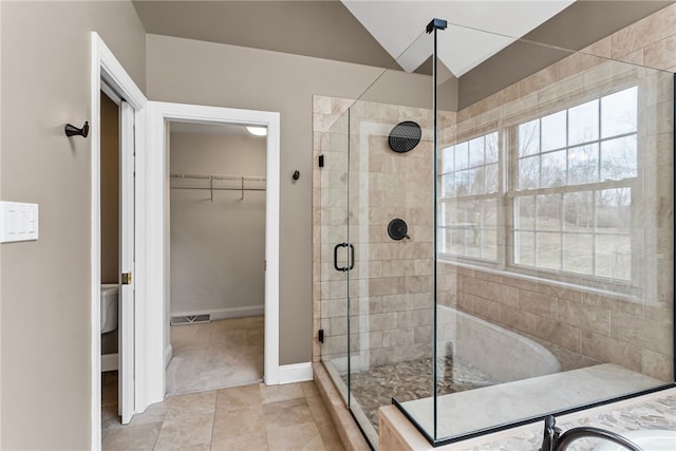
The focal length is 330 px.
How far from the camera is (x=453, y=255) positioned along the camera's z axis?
7.61 feet

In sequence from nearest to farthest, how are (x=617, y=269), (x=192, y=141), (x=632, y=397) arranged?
(x=632, y=397)
(x=617, y=269)
(x=192, y=141)

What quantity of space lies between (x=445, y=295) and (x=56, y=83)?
219 centimetres

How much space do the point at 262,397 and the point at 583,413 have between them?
187cm

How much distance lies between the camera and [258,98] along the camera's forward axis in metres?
2.47

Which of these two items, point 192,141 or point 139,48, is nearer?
point 139,48

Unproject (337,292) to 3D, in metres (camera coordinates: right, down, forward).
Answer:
(0.00, 0.50, 2.46)

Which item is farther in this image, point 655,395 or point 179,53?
point 179,53

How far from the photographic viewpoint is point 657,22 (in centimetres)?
158

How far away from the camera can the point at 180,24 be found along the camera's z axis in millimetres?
2209

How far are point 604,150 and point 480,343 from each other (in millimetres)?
1395

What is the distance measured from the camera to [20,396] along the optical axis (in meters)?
0.98

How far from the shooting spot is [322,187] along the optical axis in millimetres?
2605

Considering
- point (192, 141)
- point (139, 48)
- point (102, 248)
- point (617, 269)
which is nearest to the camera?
point (617, 269)

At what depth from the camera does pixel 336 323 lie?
2.46m

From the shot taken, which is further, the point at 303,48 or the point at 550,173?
the point at 303,48

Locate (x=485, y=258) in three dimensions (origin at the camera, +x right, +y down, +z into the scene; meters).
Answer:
(1.10, 0.24, 2.45)

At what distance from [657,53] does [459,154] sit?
105 cm

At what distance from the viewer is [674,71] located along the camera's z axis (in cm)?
159

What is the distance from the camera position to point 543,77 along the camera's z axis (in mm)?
2096

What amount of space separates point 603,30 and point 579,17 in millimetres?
186

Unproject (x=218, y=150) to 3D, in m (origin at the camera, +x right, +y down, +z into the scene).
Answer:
(-1.53, -0.96, 4.18)

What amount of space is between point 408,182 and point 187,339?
113 inches
